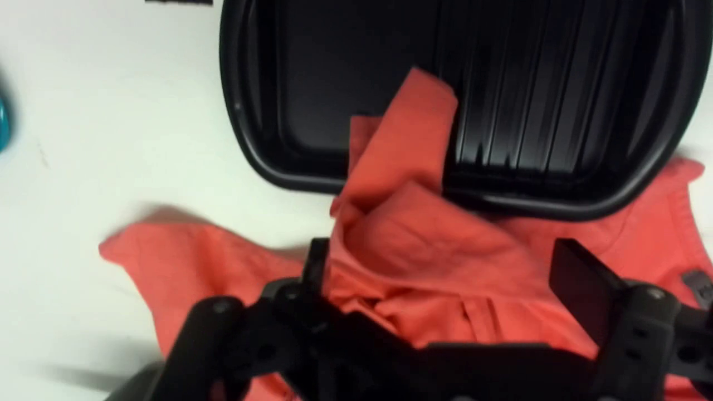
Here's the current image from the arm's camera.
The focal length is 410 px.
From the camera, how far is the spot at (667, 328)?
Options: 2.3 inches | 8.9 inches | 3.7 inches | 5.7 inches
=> 3.7 inches
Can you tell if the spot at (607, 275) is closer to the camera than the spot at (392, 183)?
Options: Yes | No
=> Yes
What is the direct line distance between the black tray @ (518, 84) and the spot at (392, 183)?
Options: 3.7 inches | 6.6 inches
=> 3.7 inches
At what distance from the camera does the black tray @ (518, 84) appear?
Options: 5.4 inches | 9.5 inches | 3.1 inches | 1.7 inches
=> 9.5 inches
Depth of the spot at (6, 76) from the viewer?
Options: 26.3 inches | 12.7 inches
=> 12.7 inches
